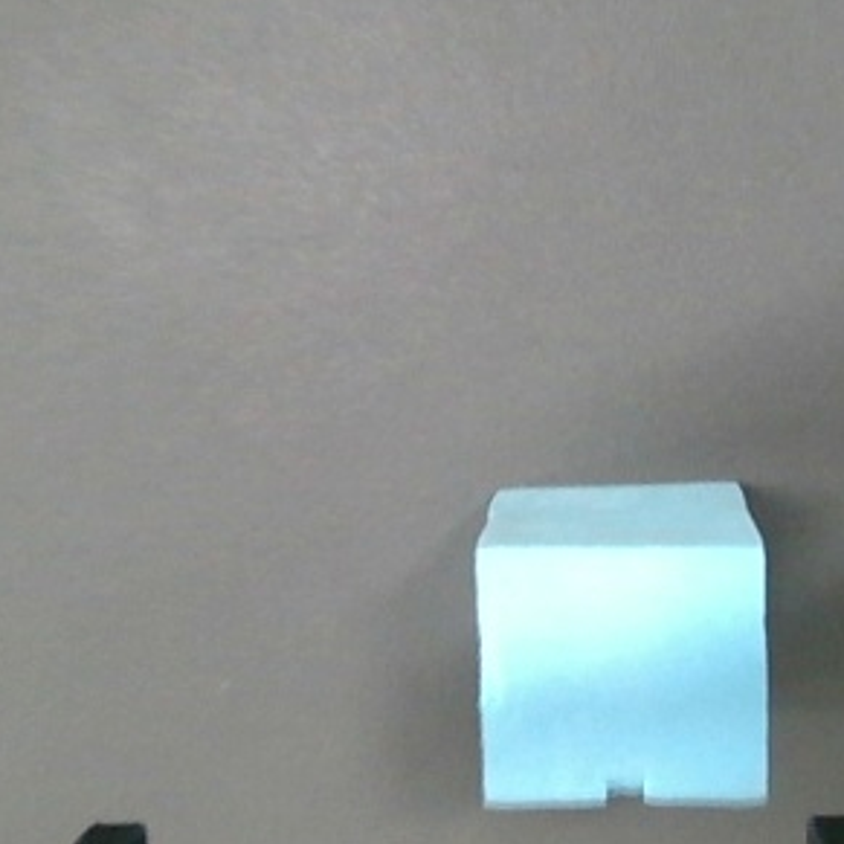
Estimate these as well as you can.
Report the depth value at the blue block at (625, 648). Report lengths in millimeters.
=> 226 mm
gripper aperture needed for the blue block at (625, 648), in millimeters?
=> 58 mm
